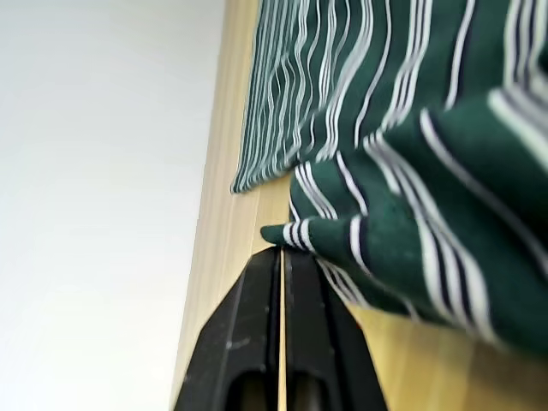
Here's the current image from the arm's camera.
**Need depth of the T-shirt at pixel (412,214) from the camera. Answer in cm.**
8.5 cm.

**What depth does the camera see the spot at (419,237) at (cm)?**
7.9 cm.

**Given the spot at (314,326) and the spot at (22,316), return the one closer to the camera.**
The spot at (314,326).

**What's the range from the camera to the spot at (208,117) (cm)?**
62.8 cm.

